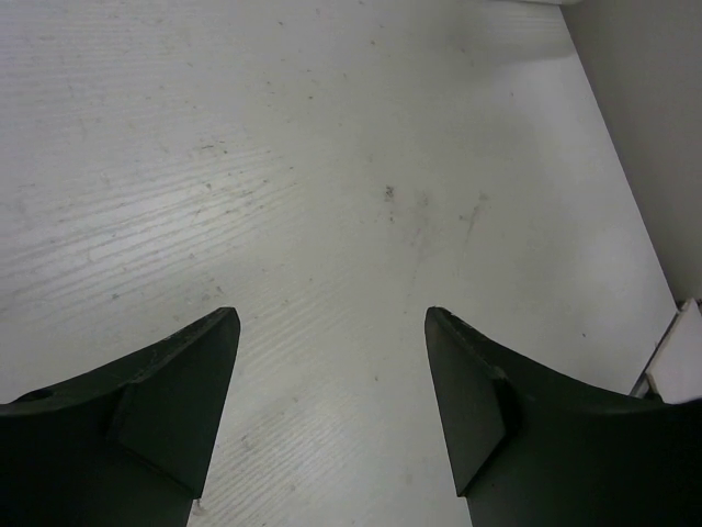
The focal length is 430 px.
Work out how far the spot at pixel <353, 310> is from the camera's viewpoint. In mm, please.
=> Close to 244 mm.
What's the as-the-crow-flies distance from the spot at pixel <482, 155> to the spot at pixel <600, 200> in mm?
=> I get 200 mm.
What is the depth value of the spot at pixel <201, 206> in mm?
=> About 204 mm from the camera.
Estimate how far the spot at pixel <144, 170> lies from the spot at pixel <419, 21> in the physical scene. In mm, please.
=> ~253 mm
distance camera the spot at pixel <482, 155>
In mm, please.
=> Roughly 345 mm from the viewpoint.
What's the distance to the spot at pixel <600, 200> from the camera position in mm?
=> Its depth is about 457 mm.
